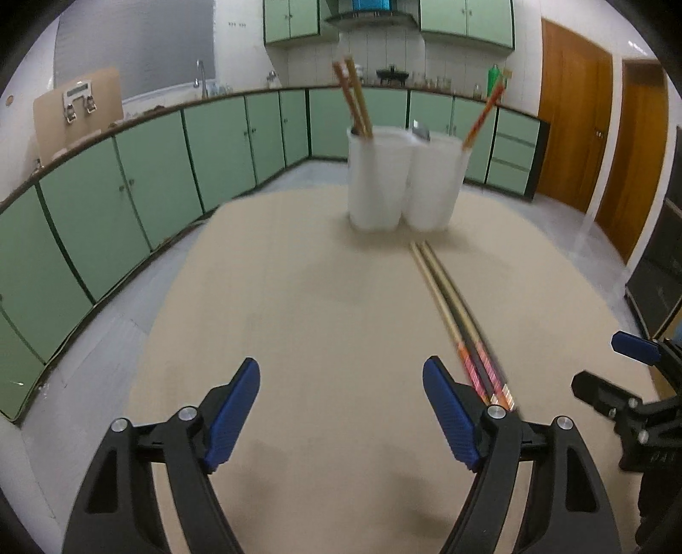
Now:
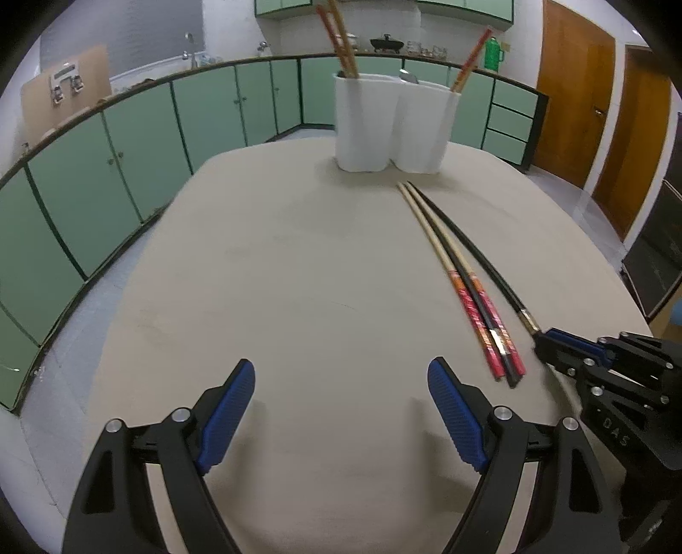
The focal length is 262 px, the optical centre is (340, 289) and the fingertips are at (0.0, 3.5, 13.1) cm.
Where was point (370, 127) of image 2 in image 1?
[383, 187]
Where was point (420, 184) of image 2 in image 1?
[430, 244]
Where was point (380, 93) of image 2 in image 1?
[395, 156]
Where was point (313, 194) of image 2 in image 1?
[327, 258]
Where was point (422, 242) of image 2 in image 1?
[431, 310]
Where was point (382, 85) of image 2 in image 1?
[397, 147]
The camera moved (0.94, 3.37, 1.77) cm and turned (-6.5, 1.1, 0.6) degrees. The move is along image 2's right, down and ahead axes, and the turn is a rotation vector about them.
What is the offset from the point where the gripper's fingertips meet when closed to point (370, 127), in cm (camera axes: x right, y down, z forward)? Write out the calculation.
Same point in image 1: (383, 187)
Lens distortion: too large to triangulate
Depth by eye ≈ 25.3 cm
Right of the camera ≈ 3.3 cm
Down from the camera ≈ -18.3 cm
From the fingertips = (right, down, depth) - fingertips = (3.3, -18.3, 25.3) - (0.0, 3.5, 13.1) = (3.3, -21.8, 12.2) cm
Would closing now pinch that exact spot? no
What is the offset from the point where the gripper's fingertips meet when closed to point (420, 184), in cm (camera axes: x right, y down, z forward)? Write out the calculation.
Same point in image 1: (430, 244)
Lens distortion: too large to triangulate
Depth by eye ≈ 28.8 cm
Right of the camera ≈ 9.6 cm
Down from the camera ≈ -12.8 cm
From the fingertips = (right, down, depth) - fingertips = (9.6, -12.8, 28.8) - (0.0, 3.5, 13.1) = (9.6, -16.3, 15.7) cm
Would closing now pinch that exact spot? no
